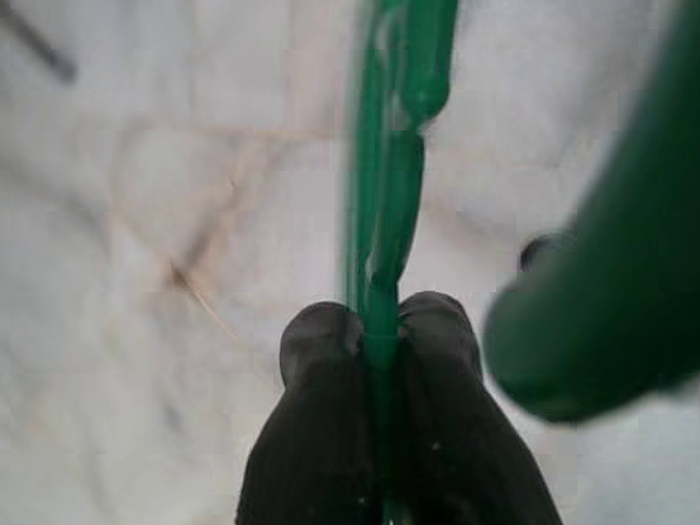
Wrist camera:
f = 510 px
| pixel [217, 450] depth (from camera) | 76.7 cm |
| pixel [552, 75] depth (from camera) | 59.7 cm |
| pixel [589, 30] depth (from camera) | 58.2 cm |
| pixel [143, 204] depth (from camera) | 75.7 cm |
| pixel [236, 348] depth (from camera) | 74.0 cm |
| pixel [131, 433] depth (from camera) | 80.0 cm |
